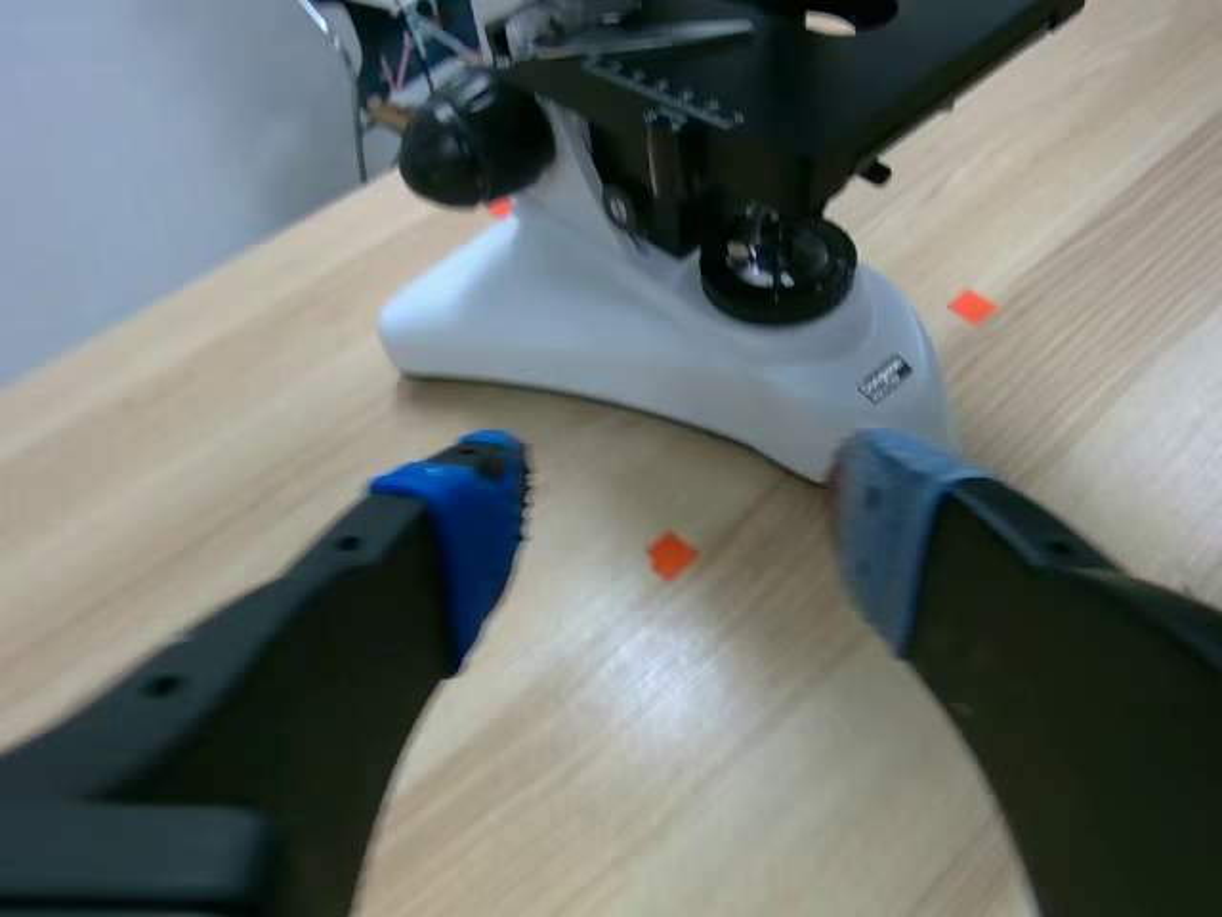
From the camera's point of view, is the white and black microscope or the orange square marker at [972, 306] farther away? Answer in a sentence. Comparing the white and black microscope and the orange square marker at [972, 306], the more distant object is the orange square marker.
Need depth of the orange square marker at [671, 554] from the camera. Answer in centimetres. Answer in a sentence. Along the camera's viewing axis, the orange square marker at [671, 554] is 33.3cm out.
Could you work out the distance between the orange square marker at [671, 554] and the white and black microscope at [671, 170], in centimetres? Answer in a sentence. The vector from the orange square marker at [671, 554] to the white and black microscope at [671, 170] has a length of 17.1cm.
